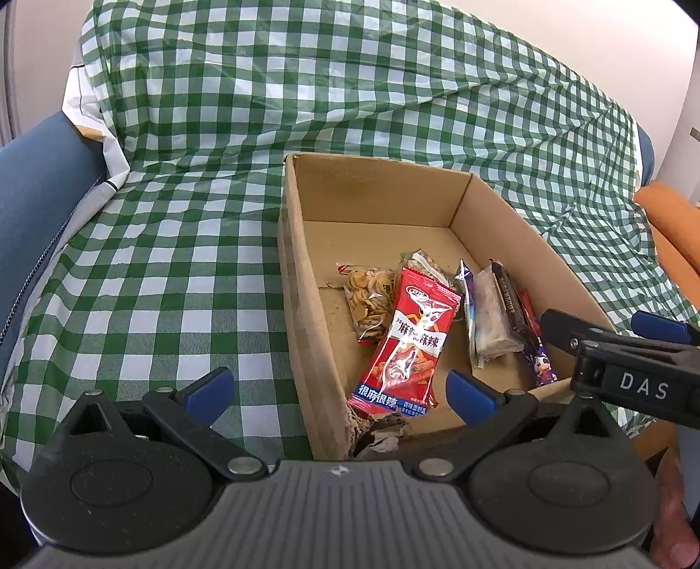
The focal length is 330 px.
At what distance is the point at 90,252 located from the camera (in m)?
0.359

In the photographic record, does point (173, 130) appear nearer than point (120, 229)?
No

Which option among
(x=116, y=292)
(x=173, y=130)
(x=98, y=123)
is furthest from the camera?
(x=173, y=130)

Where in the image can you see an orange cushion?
(670,228)

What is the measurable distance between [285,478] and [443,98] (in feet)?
2.475

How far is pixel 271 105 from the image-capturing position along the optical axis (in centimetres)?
52.2

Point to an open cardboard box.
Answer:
[306, 307]

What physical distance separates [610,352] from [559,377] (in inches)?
10.51

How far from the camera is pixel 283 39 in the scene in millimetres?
479

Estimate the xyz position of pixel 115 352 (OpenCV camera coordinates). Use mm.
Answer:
(-234, 61, 275)

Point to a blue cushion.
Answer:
[40, 210]

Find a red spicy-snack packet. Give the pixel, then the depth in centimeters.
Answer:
[411, 346], 27.4 centimeters

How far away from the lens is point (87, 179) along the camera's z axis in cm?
39.8

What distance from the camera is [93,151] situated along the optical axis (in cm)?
39.8

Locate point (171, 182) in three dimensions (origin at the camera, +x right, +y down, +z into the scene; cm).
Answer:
(-30.0, -19.5, 49.7)

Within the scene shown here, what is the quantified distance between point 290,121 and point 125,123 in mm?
324

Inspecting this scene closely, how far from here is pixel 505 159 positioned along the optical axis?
2.276ft

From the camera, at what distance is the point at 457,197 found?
469 mm

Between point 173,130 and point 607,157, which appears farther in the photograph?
point 607,157

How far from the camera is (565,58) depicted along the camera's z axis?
2.157ft

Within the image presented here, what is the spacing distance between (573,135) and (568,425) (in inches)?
40.94

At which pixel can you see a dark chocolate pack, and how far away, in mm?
(508, 298), 310 mm
